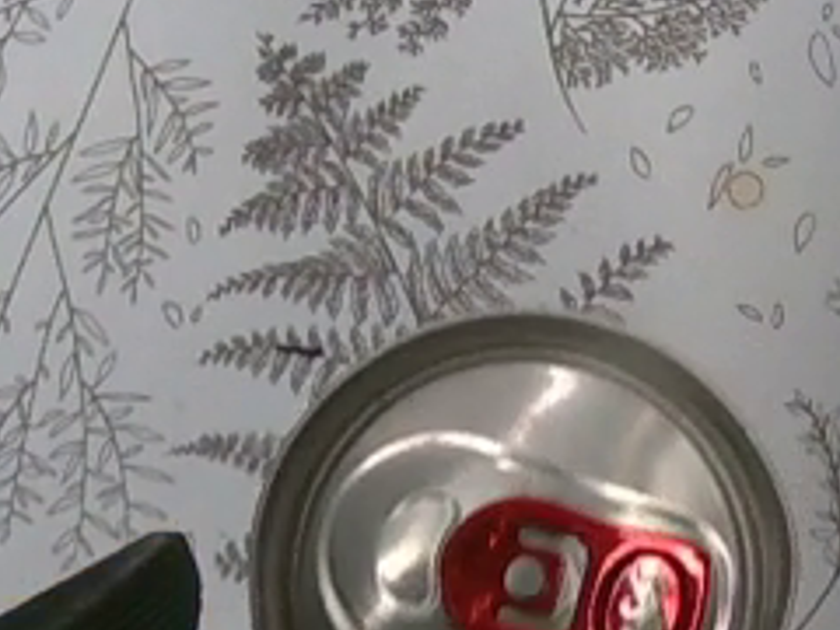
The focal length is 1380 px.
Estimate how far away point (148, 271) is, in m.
0.263
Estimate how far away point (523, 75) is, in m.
0.273
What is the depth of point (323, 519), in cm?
12.9
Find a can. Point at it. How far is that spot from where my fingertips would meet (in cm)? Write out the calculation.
Where the fingertips would meet: at (565, 563), depth ≈ 14.9 cm
Can: at (526, 544), depth ≈ 12.9 cm
Forward = object depth - fingertip depth = 12.9 - 14.9 = -2.0 cm
Right of the fingertips ≈ -0.3 cm
Down from the fingertips ≈ -0.4 cm
Total distance = √(forward² + right² + down²) = √((-2.0)² + (-0.3)² + (-0.4)²) = 2.1 cm
